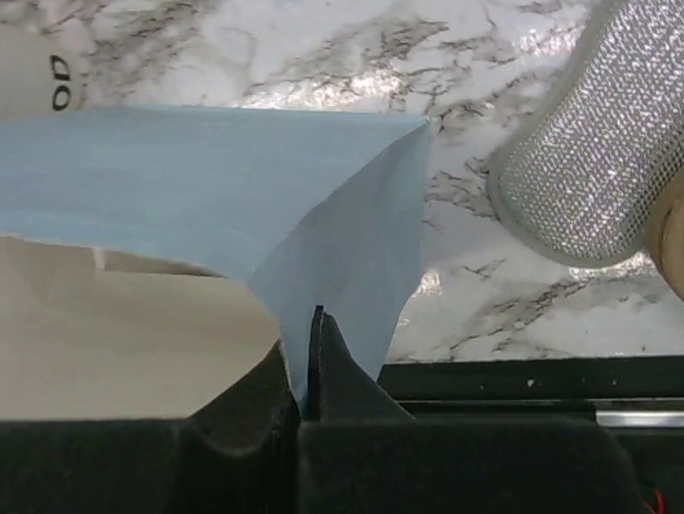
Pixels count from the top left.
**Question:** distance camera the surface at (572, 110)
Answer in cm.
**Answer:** 29 cm

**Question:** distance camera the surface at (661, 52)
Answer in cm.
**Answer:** 27 cm

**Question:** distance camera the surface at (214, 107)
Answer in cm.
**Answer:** 37 cm

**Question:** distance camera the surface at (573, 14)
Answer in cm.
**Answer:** 29 cm

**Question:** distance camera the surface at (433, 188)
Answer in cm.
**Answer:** 34 cm

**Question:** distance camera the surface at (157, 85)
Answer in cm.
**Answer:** 38 cm

